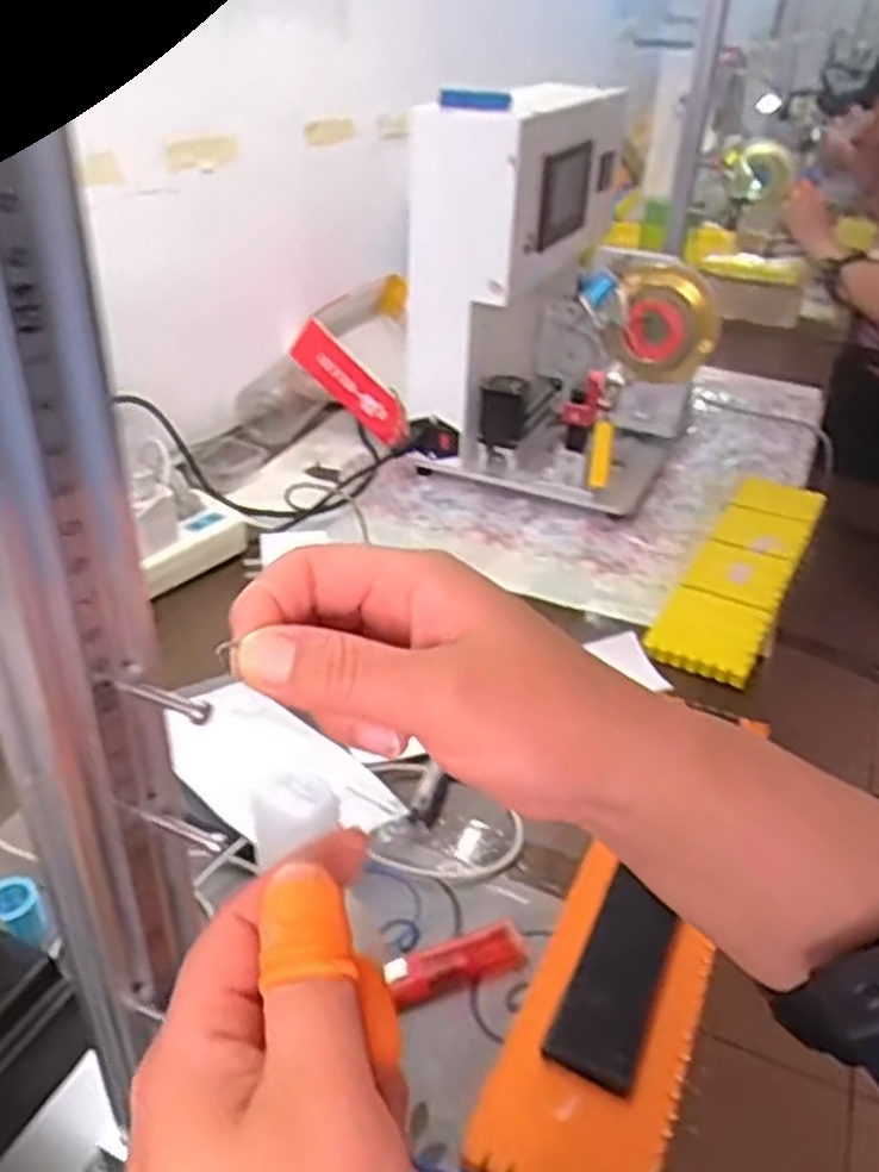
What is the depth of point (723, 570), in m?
0.812
